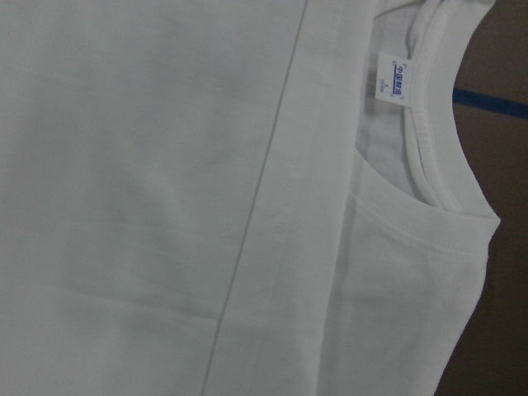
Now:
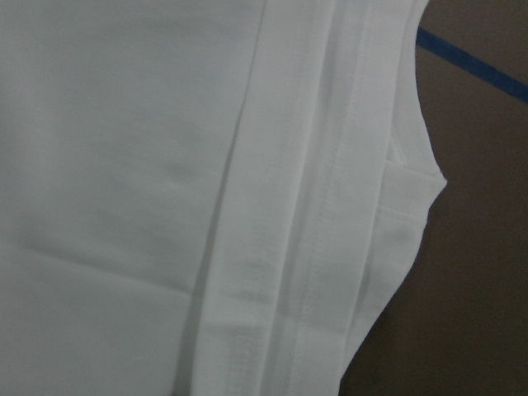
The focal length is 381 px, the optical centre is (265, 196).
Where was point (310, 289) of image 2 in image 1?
[397, 325]
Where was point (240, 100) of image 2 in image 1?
[319, 186]
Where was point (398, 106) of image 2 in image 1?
[447, 164]
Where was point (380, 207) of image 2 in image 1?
[445, 250]
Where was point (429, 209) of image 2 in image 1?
[488, 245]
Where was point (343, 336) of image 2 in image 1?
[430, 359]
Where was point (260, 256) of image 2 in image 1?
[353, 303]
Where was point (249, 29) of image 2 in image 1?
[317, 130]
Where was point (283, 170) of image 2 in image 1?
[360, 234]
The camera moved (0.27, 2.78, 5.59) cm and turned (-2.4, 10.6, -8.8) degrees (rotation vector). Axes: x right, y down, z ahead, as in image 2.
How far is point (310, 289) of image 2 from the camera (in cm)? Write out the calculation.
Match in image 1: (397, 325)
Lens distortion: small
With the camera's turn undone = (397, 325) rotated by (2.4, -10.6, 8.8) degrees = (302, 315)
Parallax in y = 315 - 289 = 26 px
Pixels from centre = 315 - 196 = 119 px
Depth = (focal length * move down - pixels from centre * move ahead) / parallax = (381 * 2.78 - 119 * 5.59) / 26 = (1059.18 - 665.21) / 26 = 393.97 / 26 = 15.2 cm
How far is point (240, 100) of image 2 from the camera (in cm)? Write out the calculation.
Match in image 1: (319, 186)
Lens distortion: small
With the camera's turn undone = (319, 186) rotated by (2.4, -10.6, 8.8) degrees = (251, 173)
Parallax in y = 173 - 100 = 73 px
Pixels from centre = 173 - 196 = -23 px
Depth = (focal length * move down - pixels from centre * move ahead) / parallax = (381 * 2.78 - (-23) * 5.59) / 73 = (1059.18 - (-128.57)) / 73 = 1187.75 / 73 = 16.3 cm
